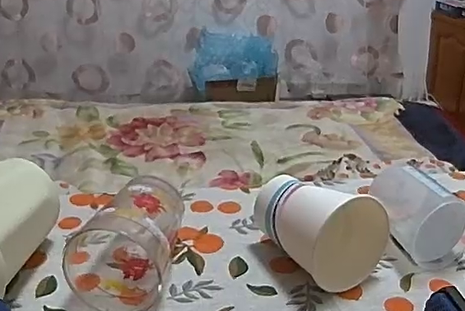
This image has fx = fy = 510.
- For the quickest grab of the white container @ (337, 233), should the gripper parked at the left or right edge of the picture be used?
A: left B: right
- B
- To push the white container @ (337, 233) off the nearer of the photo's left and right edges, which side of it do I poke, left or right?
A: left B: right
- A
